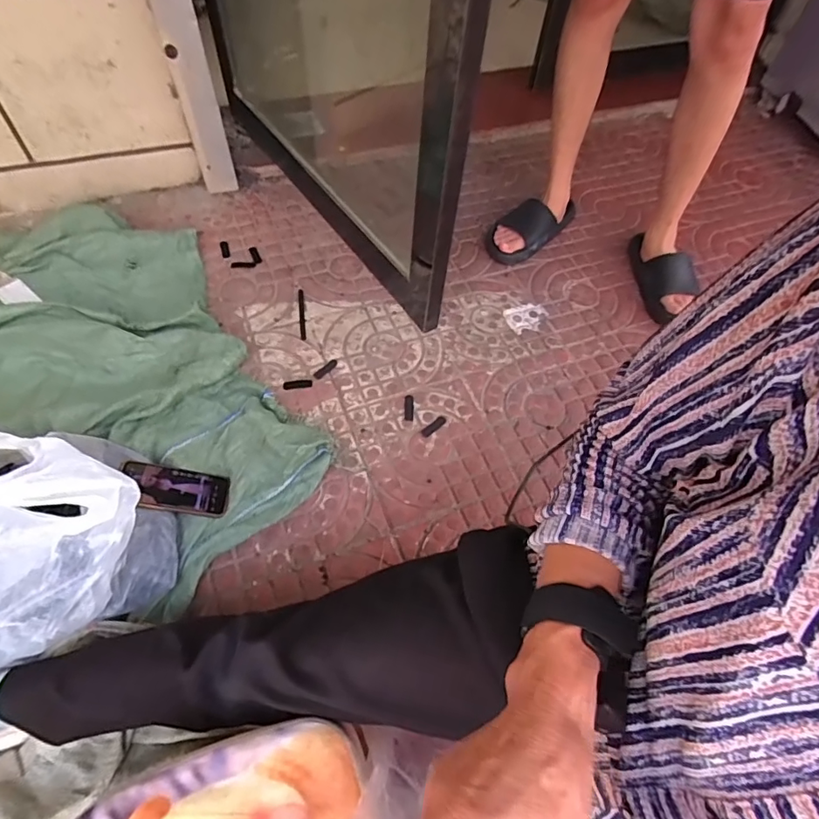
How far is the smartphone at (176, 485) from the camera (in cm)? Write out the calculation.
Opposite edges: (121, 471), (229, 488)
Real span parallel to the image plane ≈ 17.8 cm
Apparent span = √((229 - 121)² + (488 - 471)²) = 109 px
Focal length ≈ 490 px
Distance from the camera = focal length · real span / apparent span = 490 · 17.8 / 109 = 80.0 cm
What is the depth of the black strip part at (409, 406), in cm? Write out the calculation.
Opposite edges: (409, 394), (409, 421)
Real span parallel to the image plane ≈ 5.2 cm
Apparent span = 421 - 394 = 27 px
Distance from the camera = focal length · real span / apparent span = 490 · 5.2 / 27 = 94.4 cm
